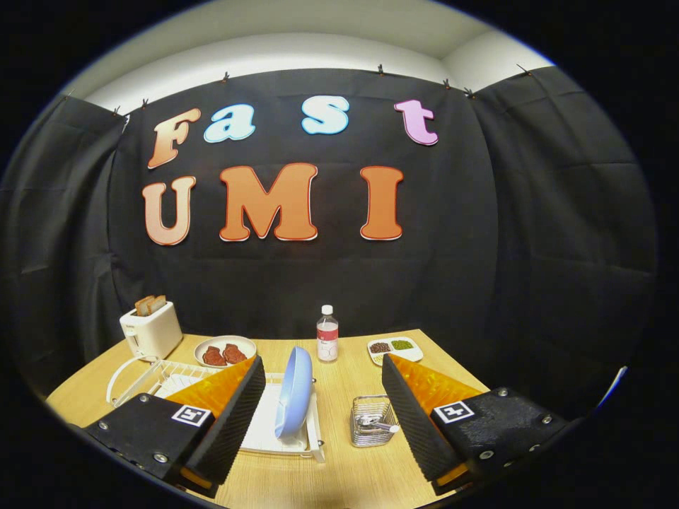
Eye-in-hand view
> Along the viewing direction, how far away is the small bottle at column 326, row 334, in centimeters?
54.0 cm.
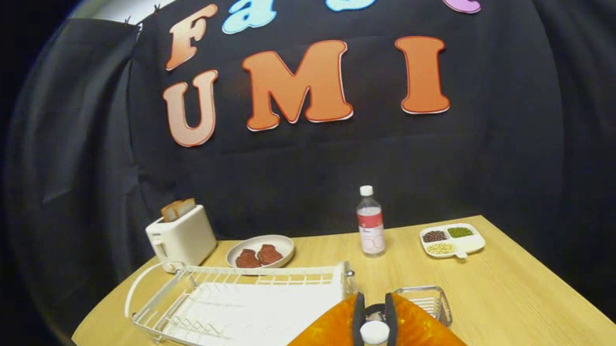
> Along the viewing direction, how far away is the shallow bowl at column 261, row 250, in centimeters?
64.6 cm.
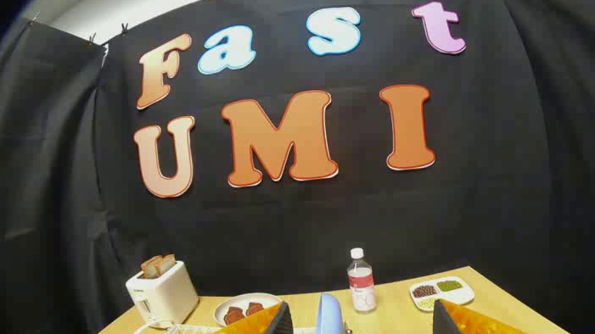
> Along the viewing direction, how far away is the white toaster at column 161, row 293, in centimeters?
54.1 cm.
